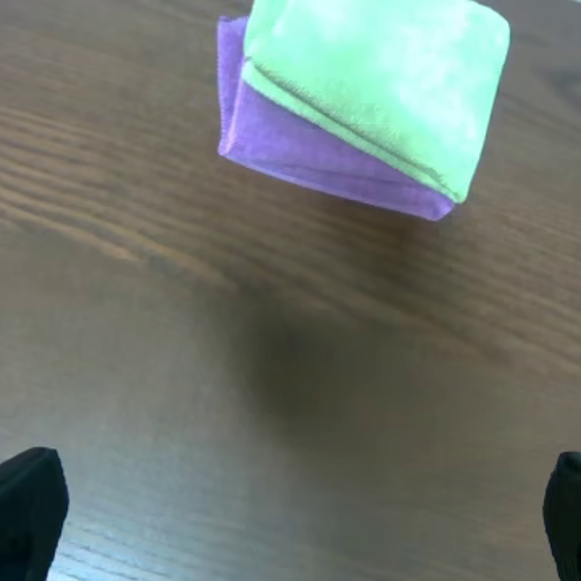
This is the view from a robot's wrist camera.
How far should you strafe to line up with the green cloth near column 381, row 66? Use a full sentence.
Measured left/right from the fingertips, the green cloth sits 1.8 inches right.
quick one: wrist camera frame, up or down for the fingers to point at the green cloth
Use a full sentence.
The gripper, to aim squarely at the green cloth, must move in the image up.
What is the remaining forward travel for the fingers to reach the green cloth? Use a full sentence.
The forward offset of the green cloth from the gripper's fingertips along the gripper's pointing direction is 10.2 inches.
